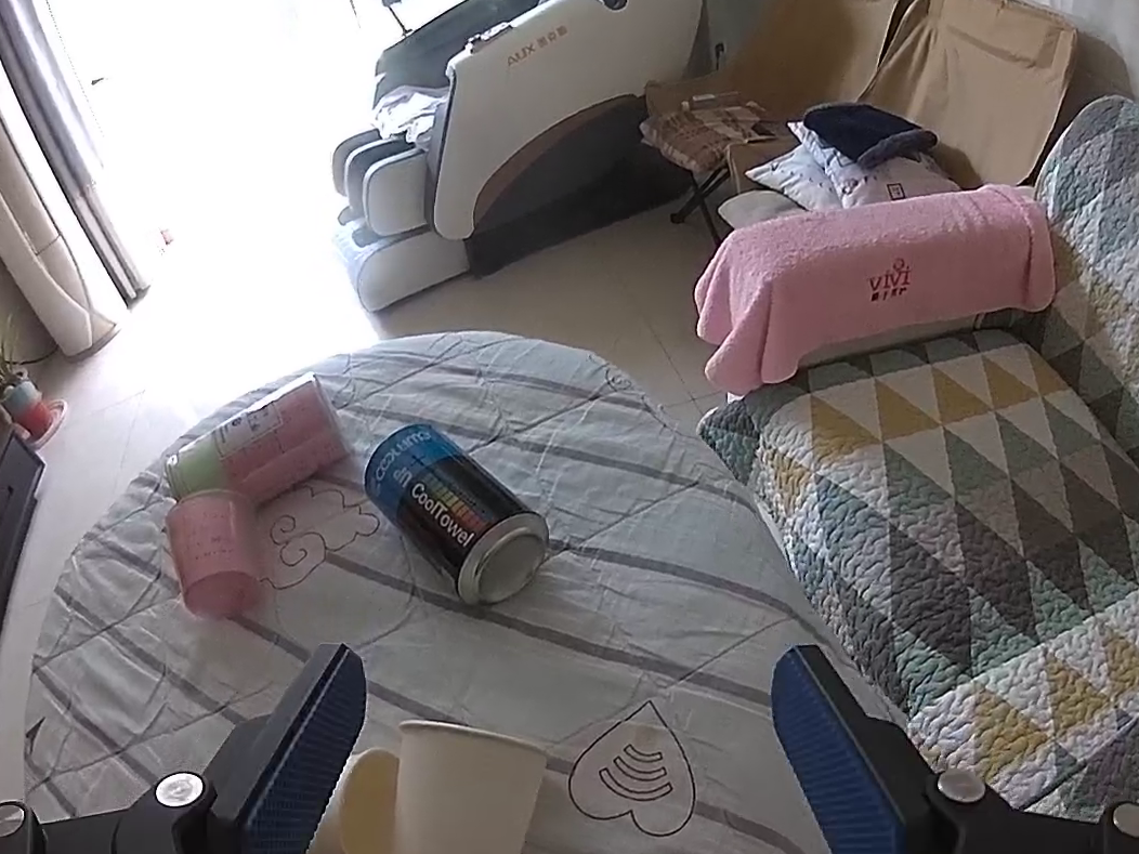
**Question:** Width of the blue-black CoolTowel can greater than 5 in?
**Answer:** No.

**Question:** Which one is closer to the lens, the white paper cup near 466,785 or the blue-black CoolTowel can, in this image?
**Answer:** white paper cup

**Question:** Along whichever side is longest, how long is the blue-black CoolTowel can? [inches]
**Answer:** 4.9

